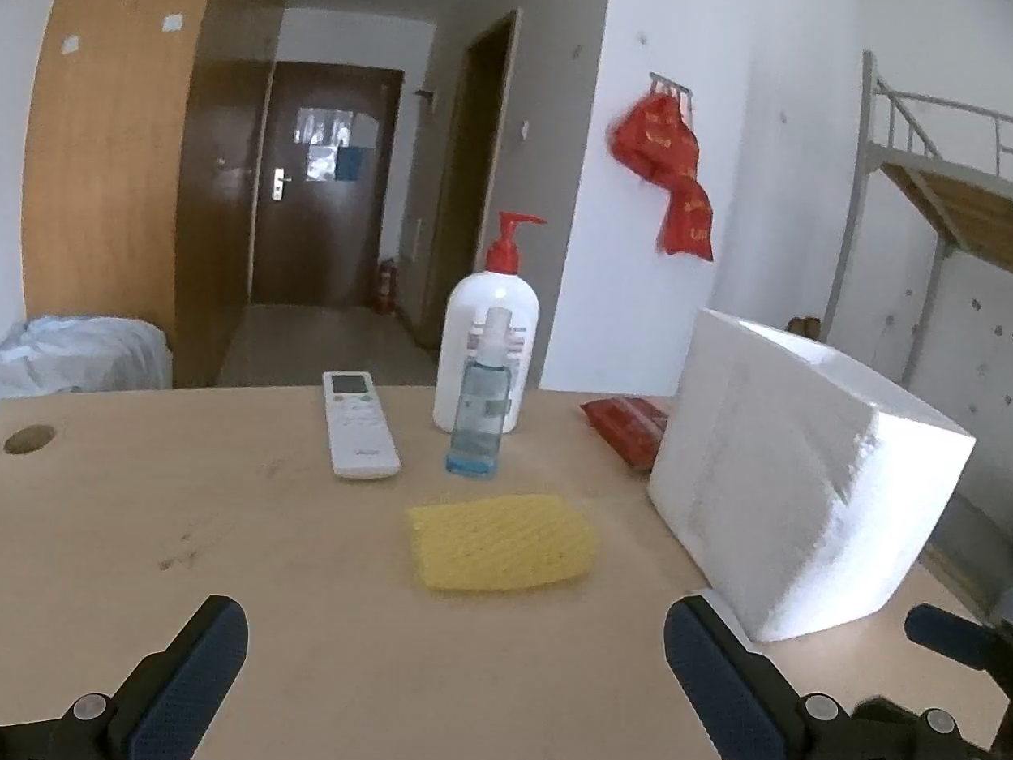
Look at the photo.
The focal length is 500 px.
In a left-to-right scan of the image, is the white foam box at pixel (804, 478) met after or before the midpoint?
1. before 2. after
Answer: 2
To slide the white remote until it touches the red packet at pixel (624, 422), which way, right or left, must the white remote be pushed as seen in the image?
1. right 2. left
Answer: 1
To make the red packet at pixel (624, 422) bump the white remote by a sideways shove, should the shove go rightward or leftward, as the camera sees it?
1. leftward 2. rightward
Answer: 1
